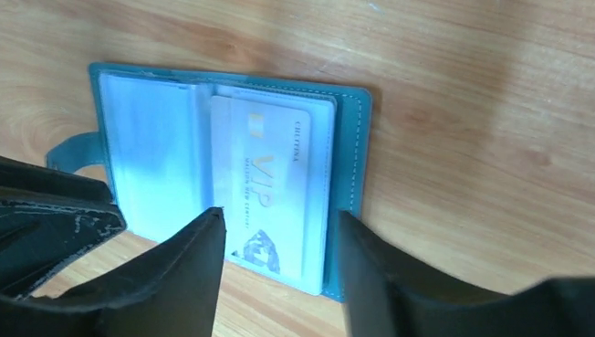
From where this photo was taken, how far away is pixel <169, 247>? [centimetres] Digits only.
10.2
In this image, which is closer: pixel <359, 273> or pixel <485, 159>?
pixel <359, 273>
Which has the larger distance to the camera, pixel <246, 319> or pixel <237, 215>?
pixel <246, 319>
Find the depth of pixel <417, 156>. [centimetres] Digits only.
16.2
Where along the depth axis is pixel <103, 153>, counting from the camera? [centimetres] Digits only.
22.8
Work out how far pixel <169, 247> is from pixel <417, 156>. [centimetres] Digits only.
10.5
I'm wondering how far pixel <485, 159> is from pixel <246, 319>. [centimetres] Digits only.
16.4
